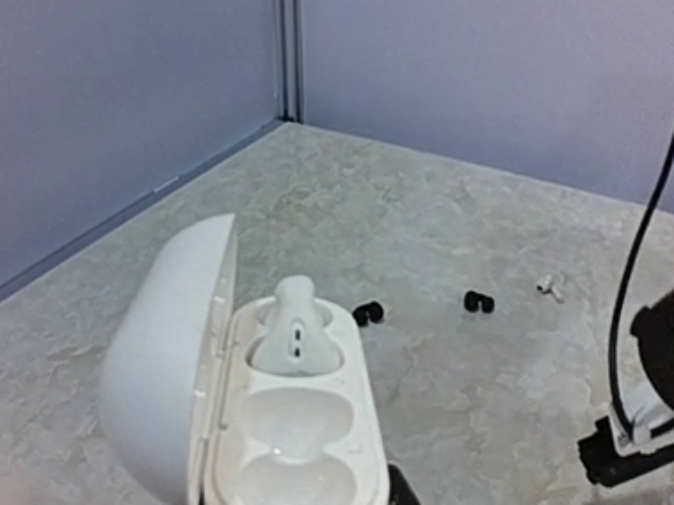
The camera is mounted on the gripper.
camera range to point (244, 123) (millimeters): 863
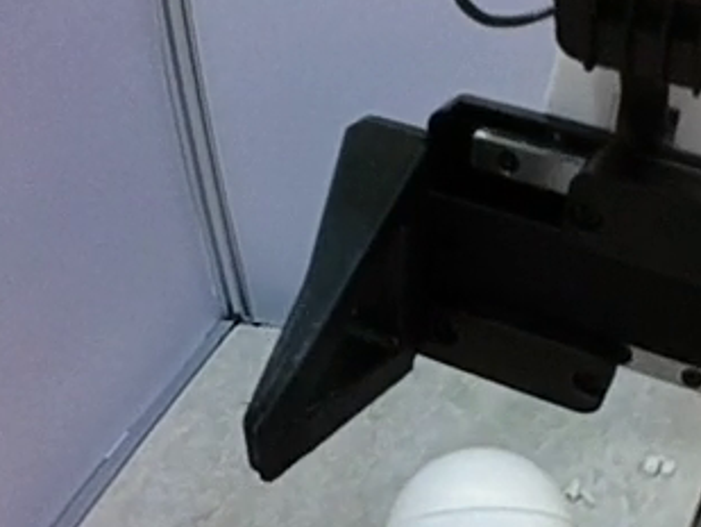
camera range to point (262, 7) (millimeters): 823
